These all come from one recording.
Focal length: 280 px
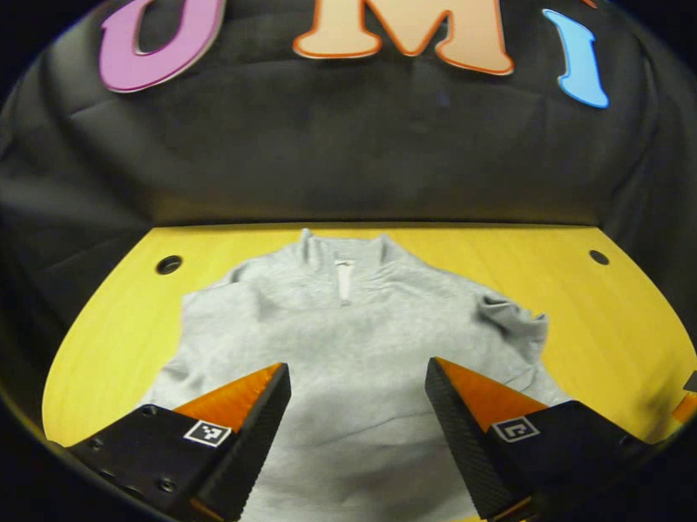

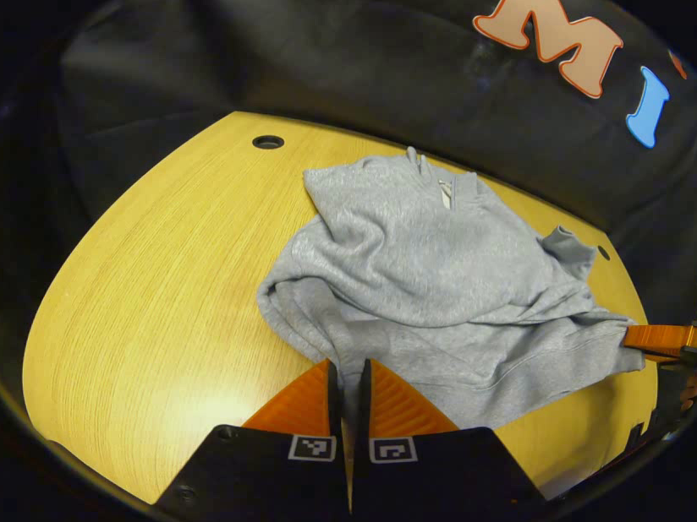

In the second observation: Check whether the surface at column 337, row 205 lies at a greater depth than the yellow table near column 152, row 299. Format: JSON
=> {"result": true}
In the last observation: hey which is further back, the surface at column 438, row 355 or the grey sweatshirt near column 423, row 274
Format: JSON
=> {"result": "grey sweatshirt near column 423, row 274"}
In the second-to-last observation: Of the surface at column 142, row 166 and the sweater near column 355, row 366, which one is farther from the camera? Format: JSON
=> {"result": "surface at column 142, row 166"}
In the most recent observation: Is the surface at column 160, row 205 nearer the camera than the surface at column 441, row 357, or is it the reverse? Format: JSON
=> {"result": "surface at column 441, row 357"}
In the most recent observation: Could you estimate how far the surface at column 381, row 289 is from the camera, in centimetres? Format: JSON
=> {"result_cm": 23}
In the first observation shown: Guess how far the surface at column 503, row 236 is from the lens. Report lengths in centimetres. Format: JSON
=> {"result_cm": 46}
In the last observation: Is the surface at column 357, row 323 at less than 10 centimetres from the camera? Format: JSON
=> {"result": false}
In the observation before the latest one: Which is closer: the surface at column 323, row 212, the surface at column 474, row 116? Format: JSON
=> {"result": "surface at column 474, row 116"}
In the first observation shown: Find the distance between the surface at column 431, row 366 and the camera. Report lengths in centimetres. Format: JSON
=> {"result_cm": 14}
